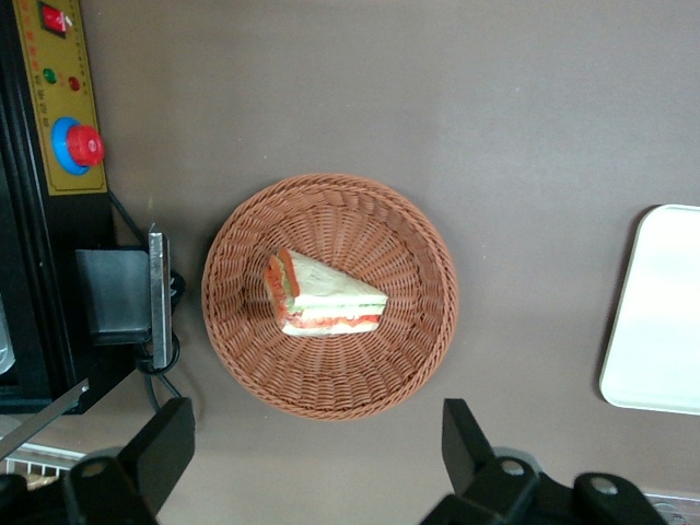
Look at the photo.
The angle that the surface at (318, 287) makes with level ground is 78°.
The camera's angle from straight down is 12°.
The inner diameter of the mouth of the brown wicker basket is 273 mm.
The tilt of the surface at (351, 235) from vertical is 84°.
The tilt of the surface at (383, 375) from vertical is 35°.
